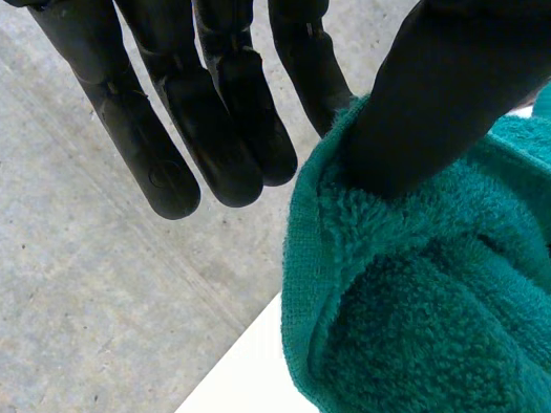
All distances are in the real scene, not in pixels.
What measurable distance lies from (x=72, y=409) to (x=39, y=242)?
9.02 inches

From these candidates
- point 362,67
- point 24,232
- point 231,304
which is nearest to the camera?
point 24,232

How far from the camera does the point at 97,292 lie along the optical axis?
585 millimetres

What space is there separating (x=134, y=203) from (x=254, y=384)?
1.039 ft

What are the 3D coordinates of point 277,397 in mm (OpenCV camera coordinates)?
(2, 208, 443)

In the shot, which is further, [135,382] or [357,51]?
[357,51]

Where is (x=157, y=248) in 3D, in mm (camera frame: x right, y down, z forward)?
(-179, 65, 632)

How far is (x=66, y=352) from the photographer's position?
557 millimetres

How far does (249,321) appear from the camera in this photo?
677mm

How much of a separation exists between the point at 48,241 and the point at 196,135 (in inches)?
20.50

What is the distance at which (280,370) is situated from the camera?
48.5 centimetres

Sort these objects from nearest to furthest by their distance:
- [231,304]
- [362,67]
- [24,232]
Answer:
1. [24,232]
2. [231,304]
3. [362,67]

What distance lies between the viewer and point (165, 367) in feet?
2.001

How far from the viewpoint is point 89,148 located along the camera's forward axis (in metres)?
0.611

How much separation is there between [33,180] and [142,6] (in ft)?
1.755

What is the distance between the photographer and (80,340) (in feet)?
1.859

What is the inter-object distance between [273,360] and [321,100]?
43.0cm

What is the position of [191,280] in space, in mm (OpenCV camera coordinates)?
(-131, 116, 647)

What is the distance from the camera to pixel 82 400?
556mm

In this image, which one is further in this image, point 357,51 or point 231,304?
point 357,51

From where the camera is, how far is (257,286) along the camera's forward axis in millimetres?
694

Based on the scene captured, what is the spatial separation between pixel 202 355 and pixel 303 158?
387 mm

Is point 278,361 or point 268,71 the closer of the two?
point 278,361
